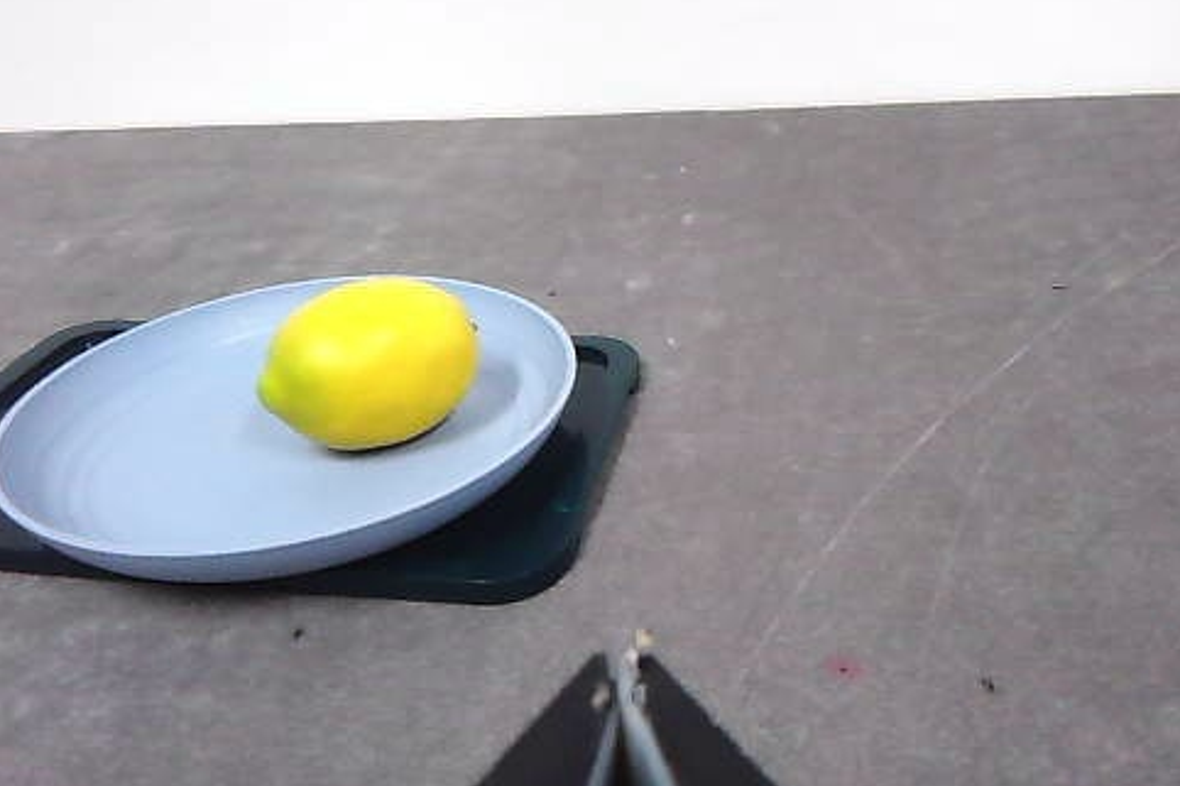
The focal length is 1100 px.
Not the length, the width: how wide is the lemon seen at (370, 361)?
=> 0.070 meters.
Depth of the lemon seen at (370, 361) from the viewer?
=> 0.360 meters.
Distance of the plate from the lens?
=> 0.397 meters.
